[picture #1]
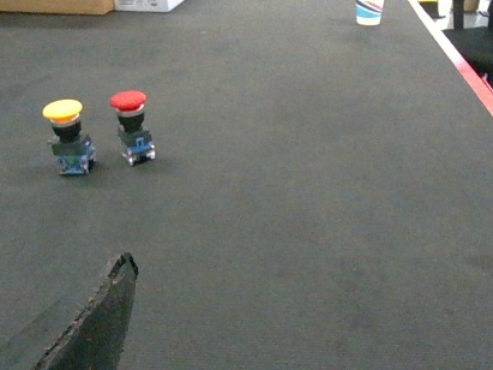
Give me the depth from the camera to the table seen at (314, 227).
46.5 centimetres.

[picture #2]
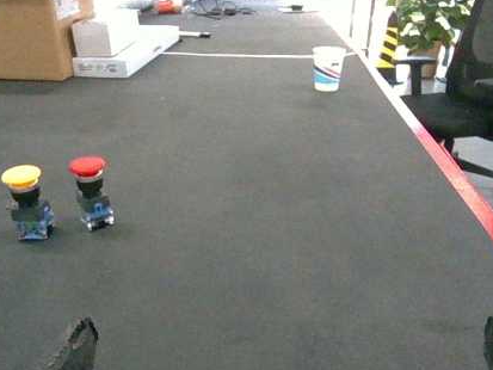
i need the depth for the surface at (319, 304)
44.2 centimetres.

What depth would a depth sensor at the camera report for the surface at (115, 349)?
38.5 centimetres.

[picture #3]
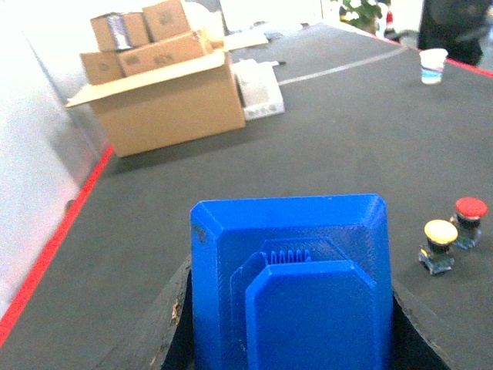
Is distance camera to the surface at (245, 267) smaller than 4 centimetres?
No.

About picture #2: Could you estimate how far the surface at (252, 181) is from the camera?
69.1 centimetres.

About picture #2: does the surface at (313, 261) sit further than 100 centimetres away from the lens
No.

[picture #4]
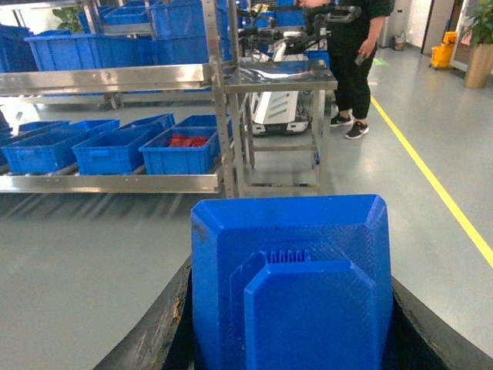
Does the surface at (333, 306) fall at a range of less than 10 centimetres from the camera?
Yes.

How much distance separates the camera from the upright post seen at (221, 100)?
151.6 centimetres.

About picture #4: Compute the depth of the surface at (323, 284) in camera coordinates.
6.4 centimetres.

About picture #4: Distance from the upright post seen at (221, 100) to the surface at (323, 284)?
153.7 centimetres.

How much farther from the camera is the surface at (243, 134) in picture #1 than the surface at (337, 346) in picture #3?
56.9 centimetres.

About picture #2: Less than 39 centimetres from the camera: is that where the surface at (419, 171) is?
No.

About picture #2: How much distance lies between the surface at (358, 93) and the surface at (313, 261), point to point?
69.2 centimetres.

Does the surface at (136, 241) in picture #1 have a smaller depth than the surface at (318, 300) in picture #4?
No.

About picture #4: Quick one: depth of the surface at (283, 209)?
7.1 centimetres.

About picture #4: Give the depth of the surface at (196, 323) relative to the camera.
7.2 centimetres.

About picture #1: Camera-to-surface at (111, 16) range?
116.9 centimetres.

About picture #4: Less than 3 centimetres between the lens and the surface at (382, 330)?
No.

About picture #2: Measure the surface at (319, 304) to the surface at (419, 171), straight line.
38.0 centimetres.

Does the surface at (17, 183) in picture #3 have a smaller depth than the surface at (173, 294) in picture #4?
No.

